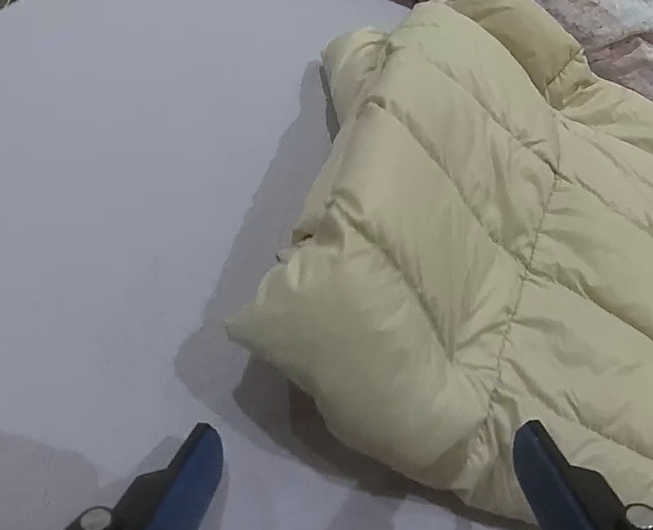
how far away is point (189, 114) from the camera in this shot
I need it in cm. Roughly is fine. Answer in JSON.
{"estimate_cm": 20}
how far away is point (152, 523) from the camera in this shot
I need it in cm. Roughly is fine. Answer in JSON.
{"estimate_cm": 7}
how far away is point (209, 167) from the camera in this shot
I need it in cm. Roughly is fine. Answer in JSON.
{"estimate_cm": 19}
how far away is point (320, 276) from the camera in this shot
I need it in cm. Roughly is fine. Answer in JSON.
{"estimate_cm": 10}
how far away is point (262, 436) from the camera in this shot
I need it in cm. Roughly is fine. Answer in JSON.
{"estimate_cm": 13}
